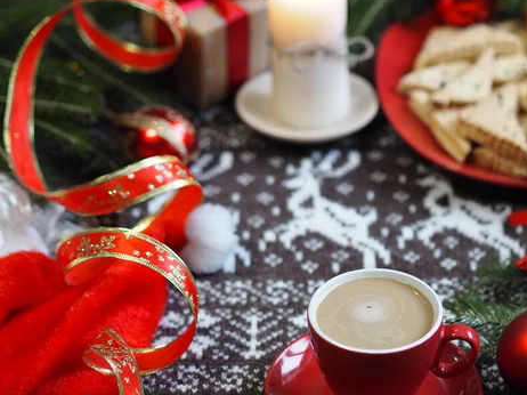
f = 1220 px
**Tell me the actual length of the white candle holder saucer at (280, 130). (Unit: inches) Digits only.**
5.0

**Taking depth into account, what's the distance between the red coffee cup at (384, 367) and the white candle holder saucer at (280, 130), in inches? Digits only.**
15.1

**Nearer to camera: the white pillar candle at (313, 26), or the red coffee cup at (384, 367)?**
red coffee cup

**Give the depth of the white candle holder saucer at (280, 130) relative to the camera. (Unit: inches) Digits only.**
41.8

